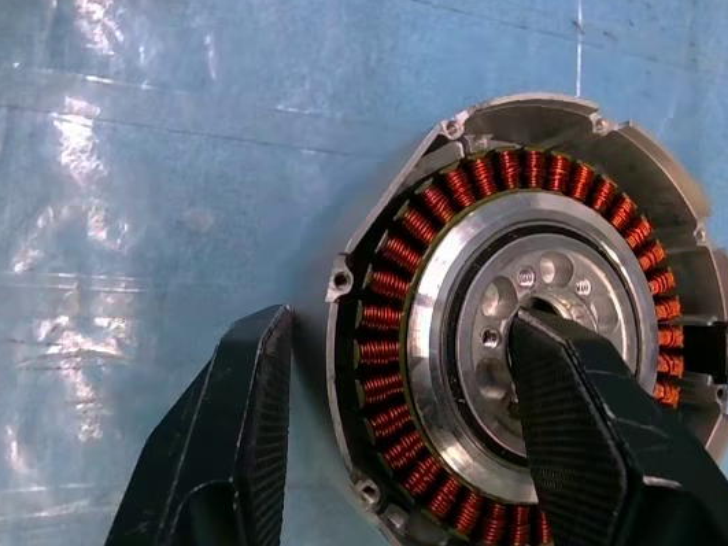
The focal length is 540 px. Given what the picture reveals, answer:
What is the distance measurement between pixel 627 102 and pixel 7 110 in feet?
0.530

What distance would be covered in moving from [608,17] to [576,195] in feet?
0.279

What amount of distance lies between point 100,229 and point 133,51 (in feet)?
0.121

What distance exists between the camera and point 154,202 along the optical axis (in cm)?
10.6

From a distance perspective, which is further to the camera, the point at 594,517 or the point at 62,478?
the point at 62,478

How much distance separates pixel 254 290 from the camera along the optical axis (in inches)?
4.46

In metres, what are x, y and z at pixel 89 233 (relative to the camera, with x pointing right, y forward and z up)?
(-0.052, 0.101, 0.007)

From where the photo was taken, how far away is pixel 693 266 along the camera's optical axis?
124 millimetres

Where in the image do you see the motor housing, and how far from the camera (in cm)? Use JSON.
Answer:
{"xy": [387, 354], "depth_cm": 9.8}

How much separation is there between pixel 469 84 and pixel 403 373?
0.268 ft

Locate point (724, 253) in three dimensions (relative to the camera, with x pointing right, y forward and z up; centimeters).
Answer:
(7.9, 12.1, 0.4)

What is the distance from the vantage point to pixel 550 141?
0.118 metres

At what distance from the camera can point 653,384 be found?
4.58 inches

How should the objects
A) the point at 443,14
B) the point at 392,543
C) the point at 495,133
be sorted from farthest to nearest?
1. the point at 443,14
2. the point at 495,133
3. the point at 392,543

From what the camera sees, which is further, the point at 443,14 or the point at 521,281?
the point at 443,14

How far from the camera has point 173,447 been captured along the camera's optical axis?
6.4 centimetres

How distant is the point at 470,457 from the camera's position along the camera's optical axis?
10.1 centimetres

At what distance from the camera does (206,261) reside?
0.360ft
